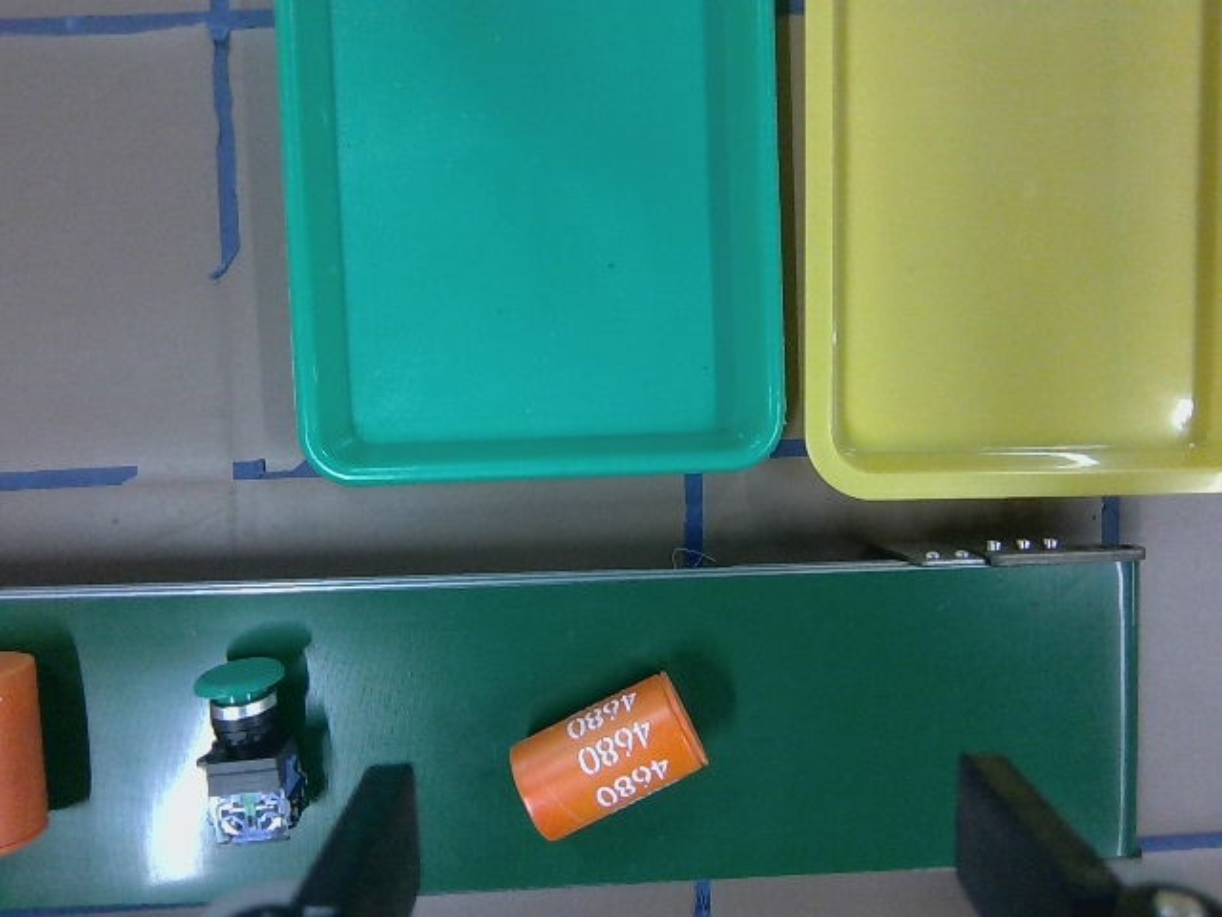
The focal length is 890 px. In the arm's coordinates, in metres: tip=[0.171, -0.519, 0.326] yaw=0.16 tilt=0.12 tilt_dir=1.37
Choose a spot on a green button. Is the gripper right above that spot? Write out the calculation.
Green button: pixel (239, 682)
Spot straight below the gripper: (620, 580)
Error right in the image ≈ -0.175 m
Error up in the image ≈ -0.040 m
Image right, in the arm's axes = (cos(yaw), sin(yaw)) = (cos(0.16), sin(0.16)) = (0.987, 0.159)
Image up, in the arm's axes = (-sin(yaw), cos(yaw)) = (-0.159, 0.987)
Move = error right × image right + error up × image up = -0.175 × (0.987, 0.159) + (-0.040) × (-0.159, 0.987) = (-0.166, -0.067) m
Target = tip + move = (0.171, -0.519) + (-0.166, -0.067) = (0.005, -0.586) m
Distance to move = √((-0.166)² + (-0.067)²) = 0.179 m
Lined up (within 0.02 m)? 0.179 ≥ 0.02, so no
